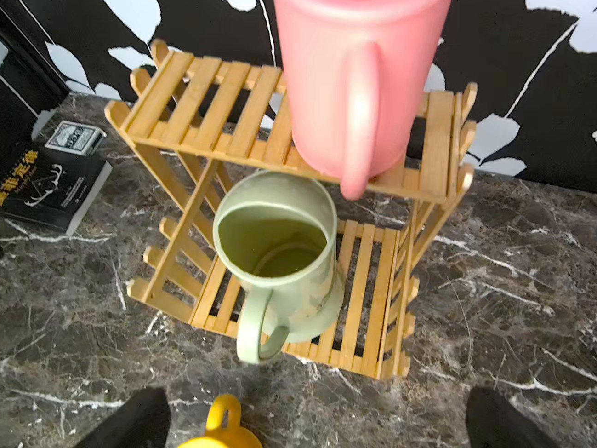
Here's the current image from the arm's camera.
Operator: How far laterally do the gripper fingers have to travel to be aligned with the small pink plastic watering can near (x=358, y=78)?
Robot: Right 2 centimetres.
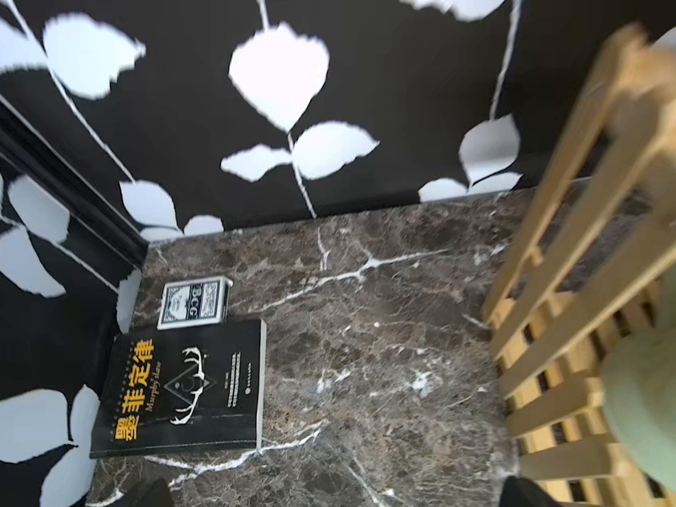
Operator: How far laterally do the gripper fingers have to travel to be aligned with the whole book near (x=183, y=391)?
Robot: Left 18 centimetres.
